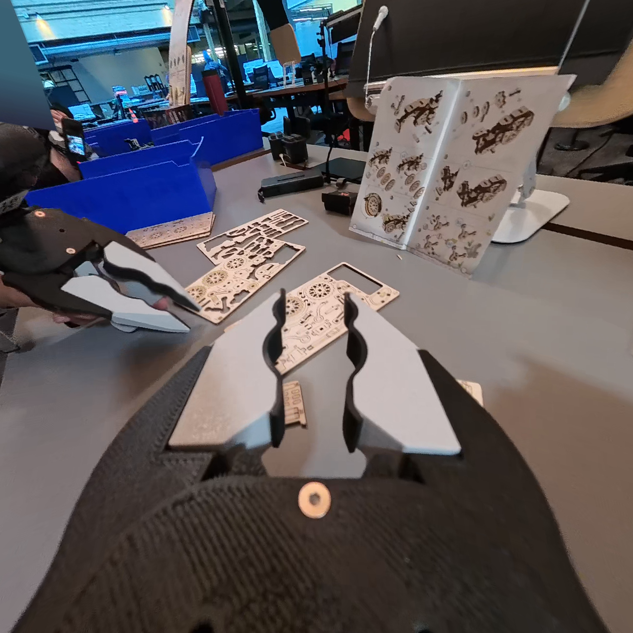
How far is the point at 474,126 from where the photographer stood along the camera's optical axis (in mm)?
248

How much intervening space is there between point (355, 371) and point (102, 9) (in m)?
7.558

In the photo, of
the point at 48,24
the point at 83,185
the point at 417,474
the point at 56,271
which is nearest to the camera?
the point at 417,474

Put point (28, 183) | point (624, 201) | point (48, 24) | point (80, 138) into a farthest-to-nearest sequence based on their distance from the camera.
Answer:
point (48, 24), point (80, 138), point (624, 201), point (28, 183)

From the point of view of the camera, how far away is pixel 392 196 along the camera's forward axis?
0.322m

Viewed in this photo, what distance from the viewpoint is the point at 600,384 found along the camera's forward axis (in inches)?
7.14

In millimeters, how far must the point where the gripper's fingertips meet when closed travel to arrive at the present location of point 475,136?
236

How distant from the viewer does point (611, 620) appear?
0.111 meters

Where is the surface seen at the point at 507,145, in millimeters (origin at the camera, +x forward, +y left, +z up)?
(232, -167, 149)

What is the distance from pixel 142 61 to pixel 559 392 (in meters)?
7.510

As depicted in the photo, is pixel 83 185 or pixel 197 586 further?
pixel 83 185

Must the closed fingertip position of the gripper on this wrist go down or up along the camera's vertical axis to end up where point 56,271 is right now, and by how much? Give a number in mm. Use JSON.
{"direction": "up", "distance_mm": 23}

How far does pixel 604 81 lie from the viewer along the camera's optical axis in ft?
0.642

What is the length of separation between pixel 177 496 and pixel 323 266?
30.3 cm

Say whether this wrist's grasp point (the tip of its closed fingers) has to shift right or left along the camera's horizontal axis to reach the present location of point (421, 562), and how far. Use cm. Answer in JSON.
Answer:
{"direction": "right", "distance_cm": 1.7}

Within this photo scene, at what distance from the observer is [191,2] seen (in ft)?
2.914

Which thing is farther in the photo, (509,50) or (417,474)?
(509,50)

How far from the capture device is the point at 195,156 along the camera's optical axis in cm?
46.5

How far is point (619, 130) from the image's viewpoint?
1492 mm

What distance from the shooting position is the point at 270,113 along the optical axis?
3898 millimetres

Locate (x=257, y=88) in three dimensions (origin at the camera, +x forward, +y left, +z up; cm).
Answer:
(423.6, 93.3, 363.1)

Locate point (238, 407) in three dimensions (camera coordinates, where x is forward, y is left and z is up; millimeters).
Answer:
(72, 21, -25)

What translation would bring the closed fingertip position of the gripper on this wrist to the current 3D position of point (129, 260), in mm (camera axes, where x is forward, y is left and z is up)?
(106, 182, 40)

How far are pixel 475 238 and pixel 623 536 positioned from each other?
0.231m

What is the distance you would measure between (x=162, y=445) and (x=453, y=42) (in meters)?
0.401

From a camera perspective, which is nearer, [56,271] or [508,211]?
[56,271]

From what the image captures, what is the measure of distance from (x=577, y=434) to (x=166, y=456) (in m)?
0.222
